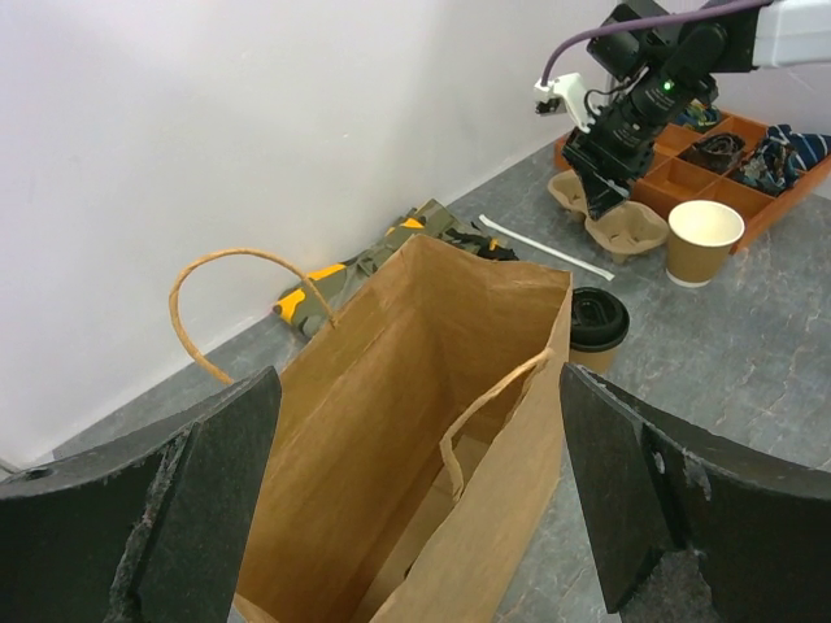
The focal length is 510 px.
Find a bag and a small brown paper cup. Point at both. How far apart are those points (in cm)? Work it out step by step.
Bag: at (373, 532), depth: about 47.7 cm
Small brown paper cup: at (705, 227), depth: about 65.4 cm
Gap across the image: about 52.1 cm
Depth gap = 65.4 - 47.7 = 17.7 cm
Straight-line distance = sqrt(gap across the image^2 + depth gap^2) = sqrt(52.1^2 + 17.7^2) = 55.0 cm
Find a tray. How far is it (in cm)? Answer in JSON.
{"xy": [673, 181], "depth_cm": 83.7}
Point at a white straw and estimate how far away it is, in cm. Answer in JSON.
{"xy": [607, 275], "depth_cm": 73.7}
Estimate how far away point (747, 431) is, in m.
0.559
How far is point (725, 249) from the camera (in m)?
0.630
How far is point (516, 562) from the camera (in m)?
0.485
